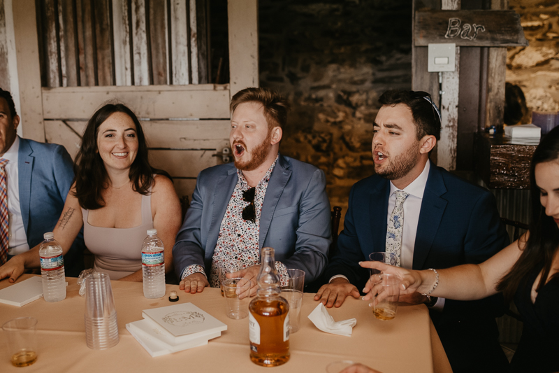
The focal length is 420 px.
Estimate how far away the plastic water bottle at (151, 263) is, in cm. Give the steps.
Edges: (151, 228), (154, 298)
Physical span: about 25.5 cm
Apparent span = sqrt((154 - 151)^2 + (298 - 228)^2) = 70 px
Distance = focal length * physical span / apparent span = 420 * 25.5 / 70 = 153.0 cm
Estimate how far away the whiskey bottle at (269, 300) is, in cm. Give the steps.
Edges: (269, 247), (269, 366)
Physical span: about 31.1 cm
Apparent span = 366 - 247 = 119 px
Distance = focal length * physical span / apparent span = 420 * 31.1 / 119 = 109.8 cm
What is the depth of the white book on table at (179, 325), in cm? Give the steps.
Edges: (143, 310), (227, 328)
Physical span: about 26.3 cm
Apparent span = sqrt((227 - 143)^2 + (328 - 310)^2) = 86 px
Distance = focal length * physical span / apparent span = 420 * 26.3 / 86 = 128.4 cm
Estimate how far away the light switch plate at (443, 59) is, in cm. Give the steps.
Edges: (441, 43), (441, 71)
Physical span: about 18.7 cm
Apparent span = 71 - 43 = 28 px
Distance = focal length * physical span / apparent span = 420 * 18.7 / 28 = 280.5 cm
